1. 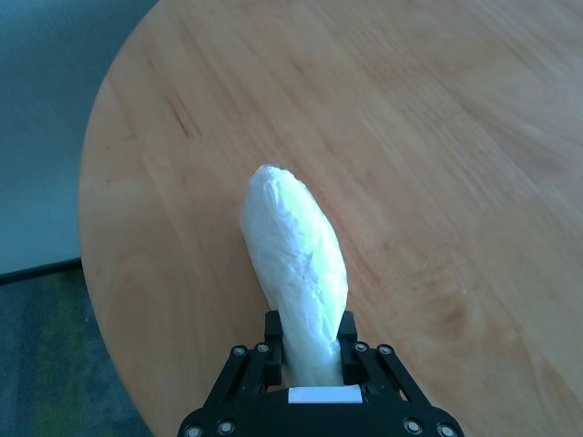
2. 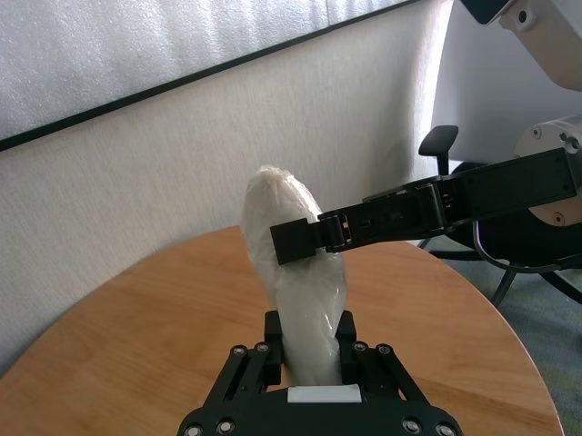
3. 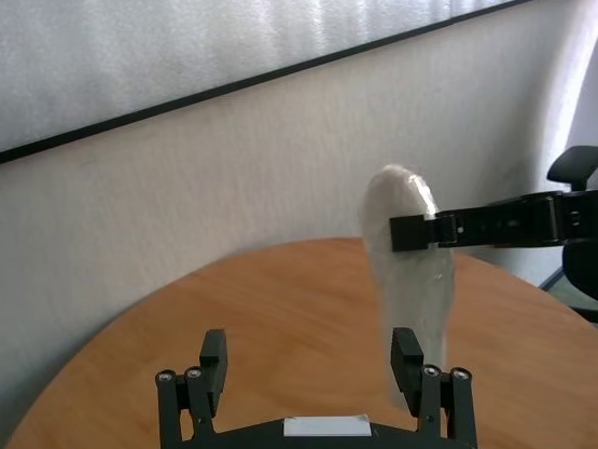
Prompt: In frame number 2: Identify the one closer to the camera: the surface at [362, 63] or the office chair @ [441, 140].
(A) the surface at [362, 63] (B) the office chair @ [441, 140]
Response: A

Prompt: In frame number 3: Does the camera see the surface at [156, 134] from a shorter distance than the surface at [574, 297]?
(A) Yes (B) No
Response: A

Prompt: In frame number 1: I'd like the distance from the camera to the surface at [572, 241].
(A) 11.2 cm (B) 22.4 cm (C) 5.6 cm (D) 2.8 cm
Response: B

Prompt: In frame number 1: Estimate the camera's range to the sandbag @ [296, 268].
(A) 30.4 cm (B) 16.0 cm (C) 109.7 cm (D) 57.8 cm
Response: B

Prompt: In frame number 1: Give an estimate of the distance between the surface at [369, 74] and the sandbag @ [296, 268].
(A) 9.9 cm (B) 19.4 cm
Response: B

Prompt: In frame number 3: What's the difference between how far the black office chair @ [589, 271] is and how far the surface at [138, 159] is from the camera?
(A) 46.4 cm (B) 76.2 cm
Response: A

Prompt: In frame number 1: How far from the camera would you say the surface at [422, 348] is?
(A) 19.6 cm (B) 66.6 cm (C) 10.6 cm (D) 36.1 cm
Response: A

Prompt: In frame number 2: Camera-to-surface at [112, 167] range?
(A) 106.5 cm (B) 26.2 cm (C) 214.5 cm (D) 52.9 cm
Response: D

